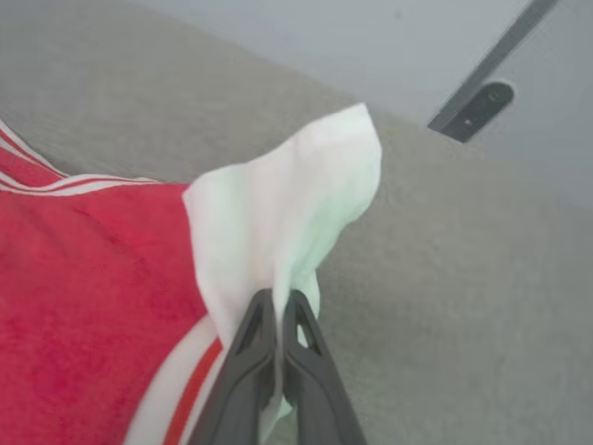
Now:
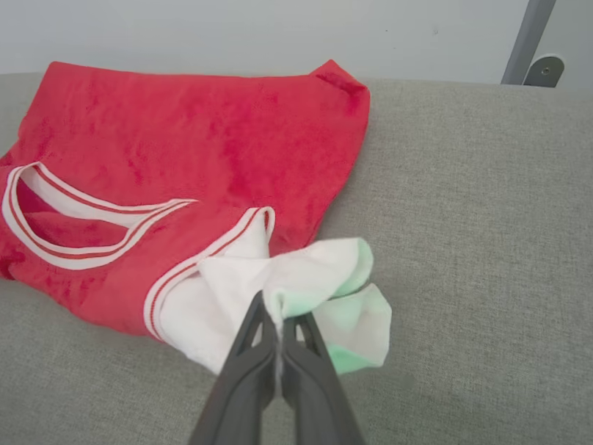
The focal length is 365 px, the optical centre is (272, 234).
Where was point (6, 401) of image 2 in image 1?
out of view
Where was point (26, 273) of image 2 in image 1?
out of view
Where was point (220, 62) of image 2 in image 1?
out of view
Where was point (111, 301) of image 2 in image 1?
out of view
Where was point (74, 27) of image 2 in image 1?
out of view
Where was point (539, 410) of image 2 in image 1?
out of view
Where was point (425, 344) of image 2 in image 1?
out of view
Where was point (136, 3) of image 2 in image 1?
out of view
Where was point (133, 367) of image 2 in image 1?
out of view
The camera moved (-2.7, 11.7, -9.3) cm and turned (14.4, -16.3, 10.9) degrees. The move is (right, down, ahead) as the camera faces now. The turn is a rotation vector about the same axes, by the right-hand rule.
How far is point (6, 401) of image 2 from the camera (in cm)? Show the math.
Same point in image 1: out of view, so can't triangulate
Depth by eye ≈ 23.5 cm
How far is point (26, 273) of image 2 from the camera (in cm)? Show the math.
Same point in image 1: out of view, so can't triangulate
Depth by eye ≈ 24.7 cm
